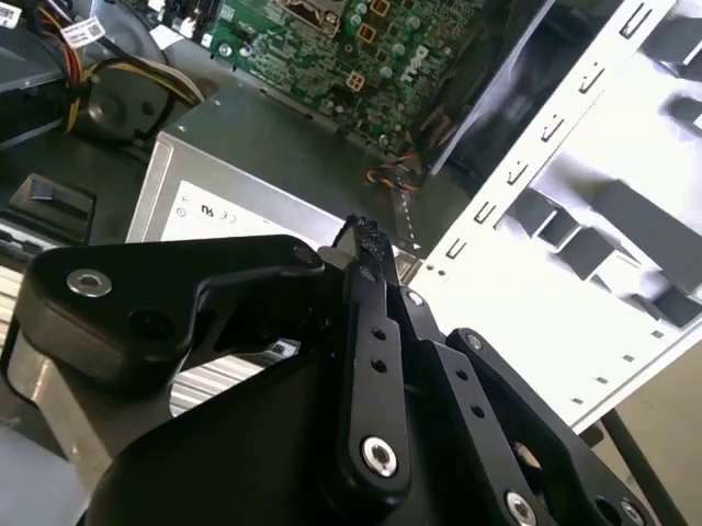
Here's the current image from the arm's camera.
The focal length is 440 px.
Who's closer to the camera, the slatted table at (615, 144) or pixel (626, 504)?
The nearer one is pixel (626, 504).
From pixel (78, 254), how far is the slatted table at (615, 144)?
approx 0.390 metres
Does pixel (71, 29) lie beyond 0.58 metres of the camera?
no
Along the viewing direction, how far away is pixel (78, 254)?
About 0.075 metres.
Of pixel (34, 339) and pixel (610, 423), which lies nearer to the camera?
The nearer one is pixel (34, 339).
